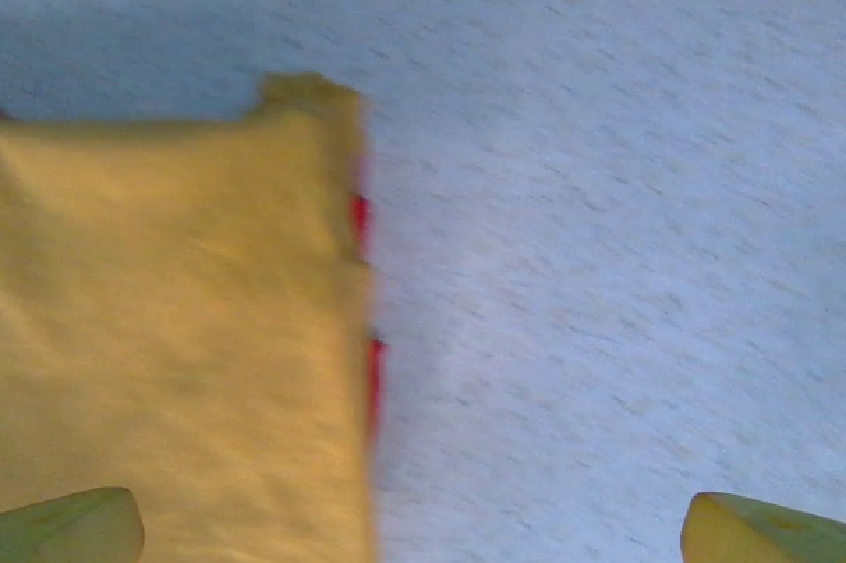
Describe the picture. A blurry close-up shows a mustard-yellow, fabric-like item with bits of red at its edge on a pale bluish, flecked surface, with two gripper fingertips at the bottom corners.
hmm, the point at pixel (165, 351)... left of my hand or right? left
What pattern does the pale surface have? Small darker streaks or flecks
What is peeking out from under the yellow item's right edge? Something red
